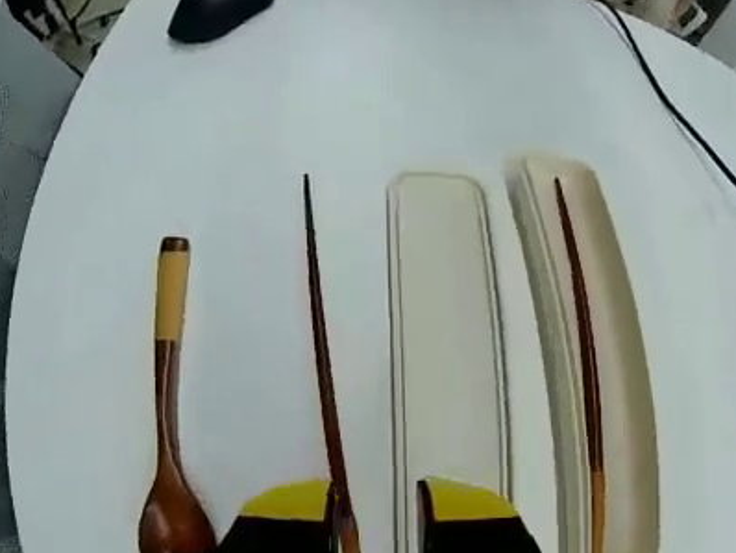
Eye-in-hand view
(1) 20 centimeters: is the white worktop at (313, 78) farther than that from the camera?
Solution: yes
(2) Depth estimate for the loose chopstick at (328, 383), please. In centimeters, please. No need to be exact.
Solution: 18 centimeters
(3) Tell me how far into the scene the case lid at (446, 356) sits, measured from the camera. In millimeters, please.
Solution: 186 millimeters
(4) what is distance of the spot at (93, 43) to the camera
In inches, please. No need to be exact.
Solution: 60 inches
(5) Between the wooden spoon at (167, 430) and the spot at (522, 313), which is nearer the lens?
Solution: the wooden spoon at (167, 430)
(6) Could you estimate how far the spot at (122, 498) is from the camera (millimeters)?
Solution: 143 millimeters
